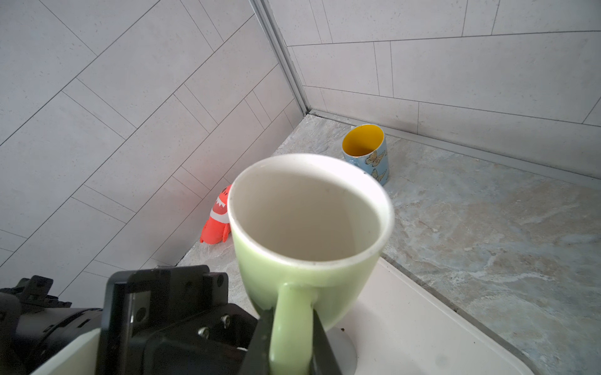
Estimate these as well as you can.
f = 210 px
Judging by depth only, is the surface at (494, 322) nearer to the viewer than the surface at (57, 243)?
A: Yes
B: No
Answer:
A
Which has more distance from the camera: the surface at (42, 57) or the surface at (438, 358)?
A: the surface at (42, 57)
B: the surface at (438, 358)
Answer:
A
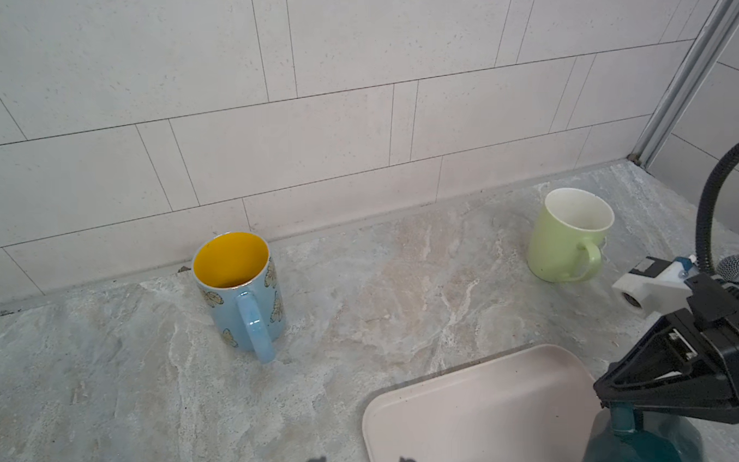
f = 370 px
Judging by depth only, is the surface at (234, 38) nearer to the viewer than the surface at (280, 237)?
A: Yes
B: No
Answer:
A
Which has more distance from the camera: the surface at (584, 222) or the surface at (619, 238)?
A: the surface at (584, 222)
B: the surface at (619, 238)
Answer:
B
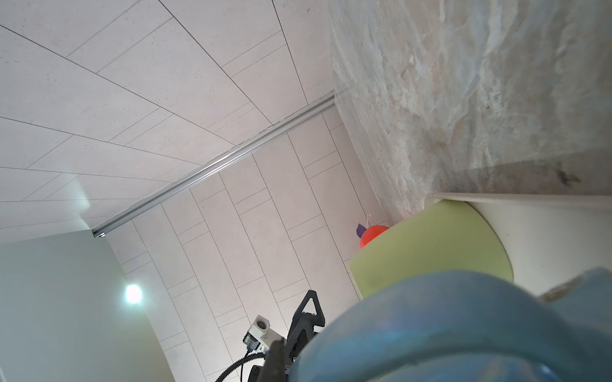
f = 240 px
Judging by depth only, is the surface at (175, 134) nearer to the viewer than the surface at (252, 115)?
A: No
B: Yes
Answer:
B
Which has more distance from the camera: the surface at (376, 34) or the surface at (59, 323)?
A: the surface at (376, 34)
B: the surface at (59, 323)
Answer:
B
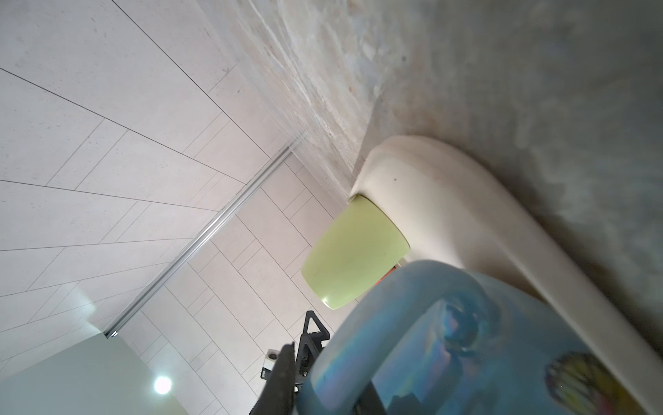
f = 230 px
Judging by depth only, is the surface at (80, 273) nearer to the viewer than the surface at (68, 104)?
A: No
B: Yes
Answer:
A
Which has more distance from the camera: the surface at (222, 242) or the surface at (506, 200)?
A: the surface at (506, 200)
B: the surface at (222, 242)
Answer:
B
